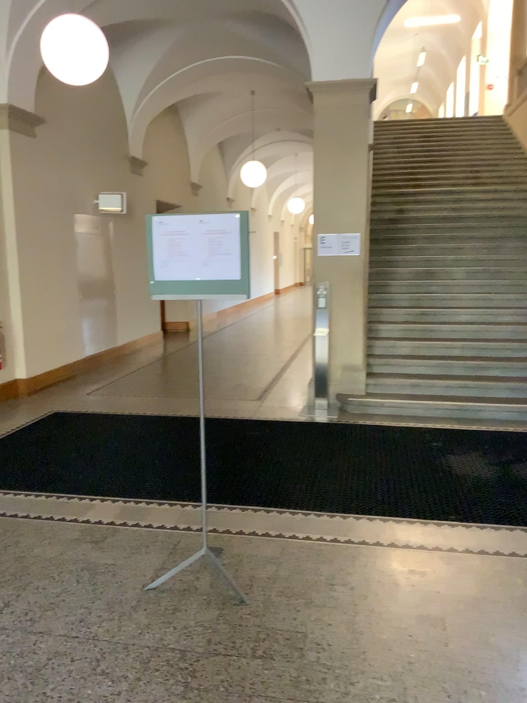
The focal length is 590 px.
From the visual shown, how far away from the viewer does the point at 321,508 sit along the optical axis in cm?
373

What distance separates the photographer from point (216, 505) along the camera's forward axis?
3.78m

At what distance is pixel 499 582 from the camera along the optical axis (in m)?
2.88

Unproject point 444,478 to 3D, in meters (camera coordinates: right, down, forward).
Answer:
(1.30, 0.96, 4.18)

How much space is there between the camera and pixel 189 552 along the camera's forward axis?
3.19 metres

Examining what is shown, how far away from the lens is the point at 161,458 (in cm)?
463

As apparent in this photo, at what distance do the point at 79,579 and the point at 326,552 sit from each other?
1.29 meters

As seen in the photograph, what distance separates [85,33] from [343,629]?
170 inches

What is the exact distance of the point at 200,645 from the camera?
2.43 meters

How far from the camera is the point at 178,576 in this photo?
2939 millimetres

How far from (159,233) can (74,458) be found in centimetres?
257

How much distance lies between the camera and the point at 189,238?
8.93ft

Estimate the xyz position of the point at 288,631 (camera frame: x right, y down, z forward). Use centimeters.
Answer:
(11, 123, 251)

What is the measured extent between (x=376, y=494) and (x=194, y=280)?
2.07 meters

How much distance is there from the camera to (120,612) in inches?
105

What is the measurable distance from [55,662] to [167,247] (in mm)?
1812

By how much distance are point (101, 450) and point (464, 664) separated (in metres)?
3.30

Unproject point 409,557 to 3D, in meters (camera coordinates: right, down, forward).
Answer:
(0.78, 1.14, 3.12)
